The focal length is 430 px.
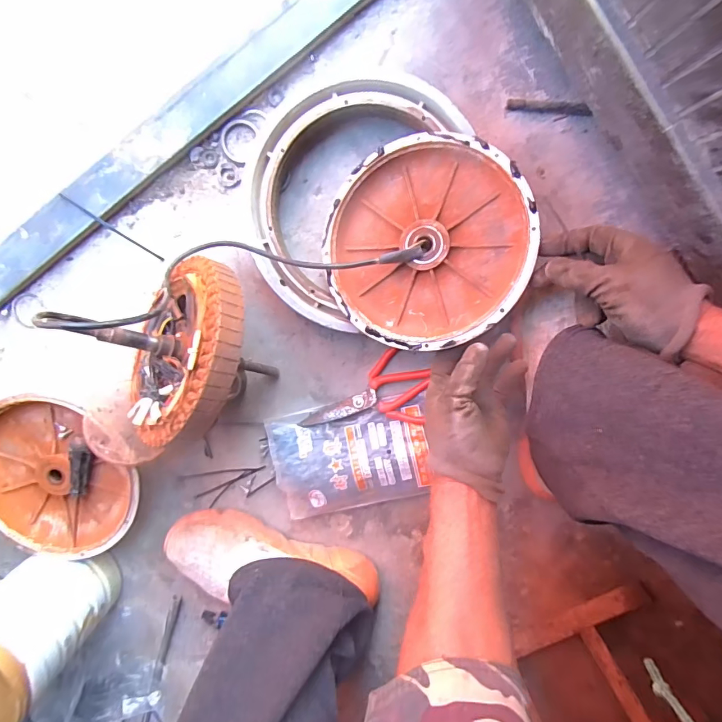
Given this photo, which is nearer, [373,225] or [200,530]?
[373,225]

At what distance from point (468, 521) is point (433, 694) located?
0.128 meters

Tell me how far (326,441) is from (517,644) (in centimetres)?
38.8

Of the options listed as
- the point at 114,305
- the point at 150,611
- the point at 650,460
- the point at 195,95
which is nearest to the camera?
the point at 650,460

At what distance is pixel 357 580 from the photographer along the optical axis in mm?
540

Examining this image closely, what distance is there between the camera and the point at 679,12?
0.309m

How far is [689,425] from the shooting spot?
0.255m

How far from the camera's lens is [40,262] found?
1.618ft

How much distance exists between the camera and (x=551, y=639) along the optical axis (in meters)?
0.579

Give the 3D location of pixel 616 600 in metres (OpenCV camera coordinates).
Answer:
(0.344, 0.323, 0.573)

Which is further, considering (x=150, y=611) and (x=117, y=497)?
(x=150, y=611)

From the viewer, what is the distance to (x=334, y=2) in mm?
428

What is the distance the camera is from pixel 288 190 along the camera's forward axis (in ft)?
1.584

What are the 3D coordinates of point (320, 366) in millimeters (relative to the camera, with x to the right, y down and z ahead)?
(-51, 7, 534)

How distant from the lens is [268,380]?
53.7cm

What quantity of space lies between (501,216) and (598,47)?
158 millimetres

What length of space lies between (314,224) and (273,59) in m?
0.171

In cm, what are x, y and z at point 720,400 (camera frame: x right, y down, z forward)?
(21.0, 2.3, 24.8)

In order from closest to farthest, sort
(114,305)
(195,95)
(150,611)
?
1. (195,95)
2. (114,305)
3. (150,611)

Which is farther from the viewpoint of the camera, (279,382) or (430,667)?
(279,382)

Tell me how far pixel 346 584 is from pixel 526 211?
46.7 cm

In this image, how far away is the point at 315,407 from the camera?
0.540m

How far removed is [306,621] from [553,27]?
63.5cm
